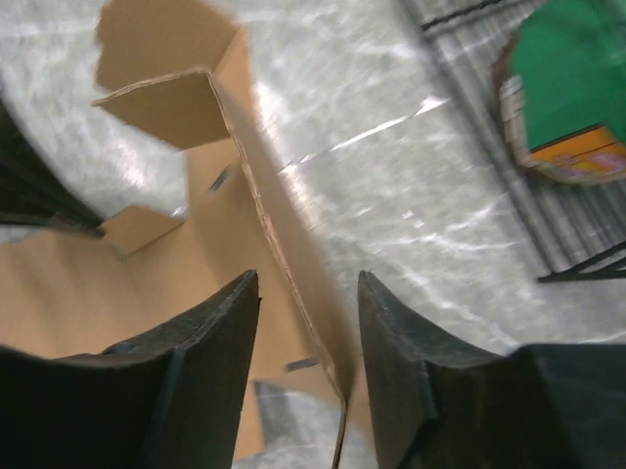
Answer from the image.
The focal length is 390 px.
Judging by depth only, is the spot at pixel x=379, y=142 nearer to the viewer than the spot at pixel x=180, y=432? Yes or no? no
the depth at the spot at pixel x=503, y=320? 27.3 centimeters
How do the spot at pixel x=498, y=387 and the spot at pixel x=531, y=121 compare, which is closer to the camera? the spot at pixel x=498, y=387
Give me the range from the camera to the spot at pixel x=485, y=320. 27.2 centimeters
From this vantage point, how far off is the spot at pixel x=380, y=352? 9.1 centimeters
